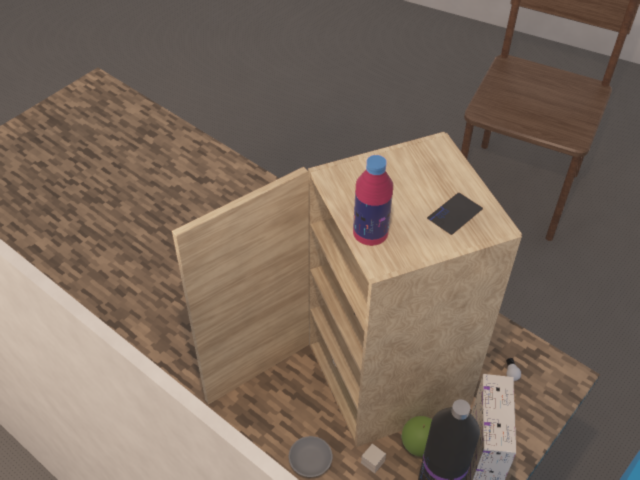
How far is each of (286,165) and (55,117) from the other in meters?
1.15

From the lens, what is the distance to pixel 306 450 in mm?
1657

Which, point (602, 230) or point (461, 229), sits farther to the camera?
point (602, 230)

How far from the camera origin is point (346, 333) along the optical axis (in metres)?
1.51

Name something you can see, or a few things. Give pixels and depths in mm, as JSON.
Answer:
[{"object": "cube", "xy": [373, 458], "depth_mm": 1614}, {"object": "bowl", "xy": [310, 456], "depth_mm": 1649}]

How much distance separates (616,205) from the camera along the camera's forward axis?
3.17 meters

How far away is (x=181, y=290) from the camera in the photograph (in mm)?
1928

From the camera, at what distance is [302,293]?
1.67 m

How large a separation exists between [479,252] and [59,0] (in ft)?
11.17

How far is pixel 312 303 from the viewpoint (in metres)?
1.71

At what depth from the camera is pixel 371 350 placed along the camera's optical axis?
1.40m

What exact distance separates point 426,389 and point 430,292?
1.098 feet

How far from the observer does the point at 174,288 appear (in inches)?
76.06

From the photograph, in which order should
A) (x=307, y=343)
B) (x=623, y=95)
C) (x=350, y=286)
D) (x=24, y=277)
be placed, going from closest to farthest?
(x=24, y=277), (x=350, y=286), (x=307, y=343), (x=623, y=95)

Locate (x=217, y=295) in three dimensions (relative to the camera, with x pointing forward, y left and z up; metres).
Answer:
(1.488, 0.189, -0.102)

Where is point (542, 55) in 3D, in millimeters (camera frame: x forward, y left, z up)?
(3799, -1048, 869)

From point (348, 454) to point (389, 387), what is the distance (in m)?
0.22
